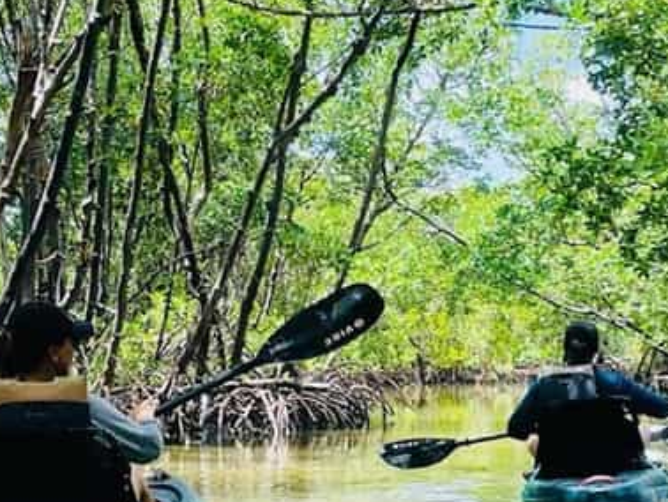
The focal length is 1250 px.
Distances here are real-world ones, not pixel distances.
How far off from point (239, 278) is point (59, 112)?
7968mm

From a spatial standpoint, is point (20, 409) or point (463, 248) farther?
point (463, 248)

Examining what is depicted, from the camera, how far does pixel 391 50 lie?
1665 centimetres

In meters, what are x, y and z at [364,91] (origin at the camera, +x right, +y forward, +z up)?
(0.44, 18.17, 2.29)

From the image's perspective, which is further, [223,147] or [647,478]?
[223,147]

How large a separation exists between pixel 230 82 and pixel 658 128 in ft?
18.2

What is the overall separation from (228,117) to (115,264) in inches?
221

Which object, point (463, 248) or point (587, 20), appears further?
point (463, 248)

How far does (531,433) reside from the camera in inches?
270

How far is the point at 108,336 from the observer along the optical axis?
1259 cm

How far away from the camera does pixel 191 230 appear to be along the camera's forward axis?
1446 centimetres

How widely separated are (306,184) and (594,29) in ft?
34.3

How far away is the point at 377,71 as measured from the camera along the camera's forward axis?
720 inches

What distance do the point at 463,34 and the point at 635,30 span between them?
5.21 m

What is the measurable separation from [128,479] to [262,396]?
10.7 metres

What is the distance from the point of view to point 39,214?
26.7 ft

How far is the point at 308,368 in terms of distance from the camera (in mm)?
18337

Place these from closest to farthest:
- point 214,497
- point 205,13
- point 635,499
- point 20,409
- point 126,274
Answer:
point 20,409
point 635,499
point 214,497
point 126,274
point 205,13

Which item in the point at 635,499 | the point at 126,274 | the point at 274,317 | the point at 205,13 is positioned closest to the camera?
the point at 635,499

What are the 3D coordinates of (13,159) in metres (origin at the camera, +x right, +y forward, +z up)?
(-2.08, 8.16, 0.59)

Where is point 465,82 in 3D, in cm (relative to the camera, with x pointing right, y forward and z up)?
(211, 2035, 270)

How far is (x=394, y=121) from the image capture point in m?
20.0

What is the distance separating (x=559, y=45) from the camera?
18.4 m
